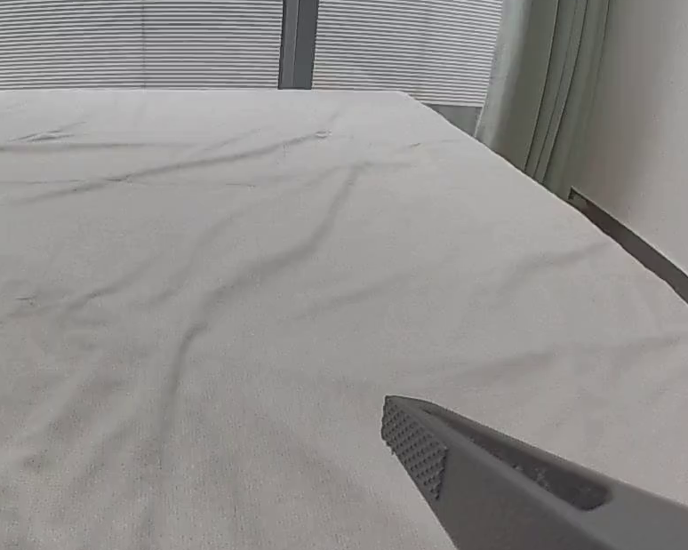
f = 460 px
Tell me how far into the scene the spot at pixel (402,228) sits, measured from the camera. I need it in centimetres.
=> Around 73.5 cm
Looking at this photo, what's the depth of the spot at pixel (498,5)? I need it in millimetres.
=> Around 1483 mm
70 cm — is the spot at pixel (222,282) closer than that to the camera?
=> Yes
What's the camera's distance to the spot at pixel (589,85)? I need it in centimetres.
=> Around 157.4 cm
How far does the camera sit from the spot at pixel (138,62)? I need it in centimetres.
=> Around 127.0 cm
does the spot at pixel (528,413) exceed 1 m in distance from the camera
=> No
